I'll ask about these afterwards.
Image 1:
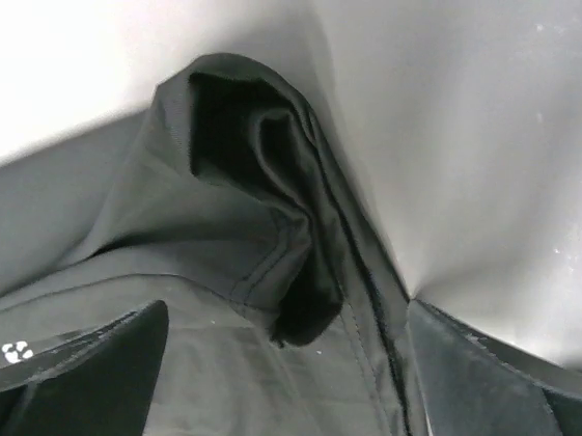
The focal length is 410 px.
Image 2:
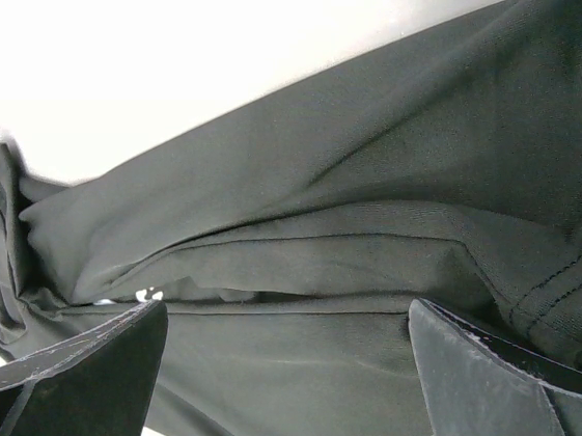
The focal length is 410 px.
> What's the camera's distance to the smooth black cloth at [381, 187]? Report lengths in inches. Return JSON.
{"result_in": 6.0}
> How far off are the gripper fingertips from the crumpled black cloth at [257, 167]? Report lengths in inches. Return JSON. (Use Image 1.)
{"result_in": 2.0}
